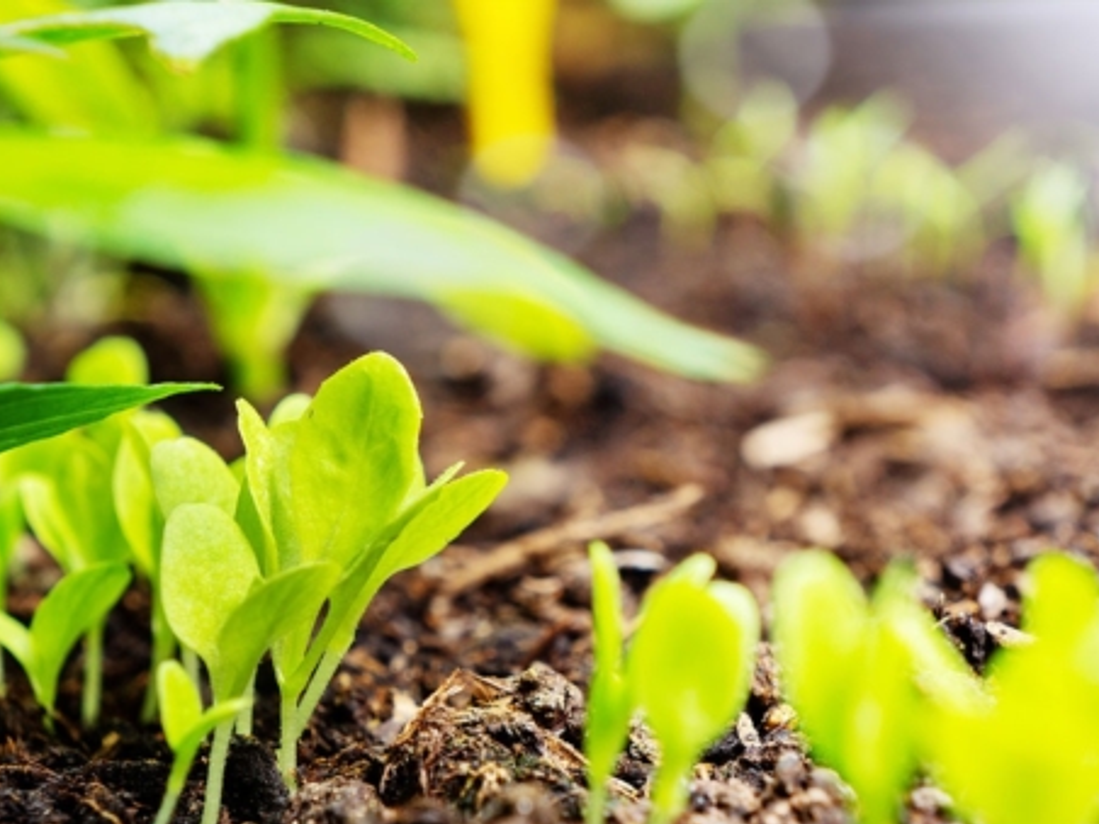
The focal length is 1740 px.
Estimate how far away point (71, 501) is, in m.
0.264
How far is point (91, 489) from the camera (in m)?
0.262
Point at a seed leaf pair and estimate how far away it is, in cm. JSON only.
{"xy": [667, 681], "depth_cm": 19.1}
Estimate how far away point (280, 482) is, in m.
0.224
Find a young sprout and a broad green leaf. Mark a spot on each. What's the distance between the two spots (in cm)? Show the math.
Young sprout: pixel (348, 514), depth ≈ 22.2 cm
Broad green leaf: pixel (348, 463), depth ≈ 21.8 cm
Gap in the image plane ≈ 0.6 cm
Depth gap = 22.2 − 21.8 = 0.4 cm
Straight-line distance = √(gap in the image plane² + depth gap²) = √(0.6² + 0.4²) = 0.7 cm
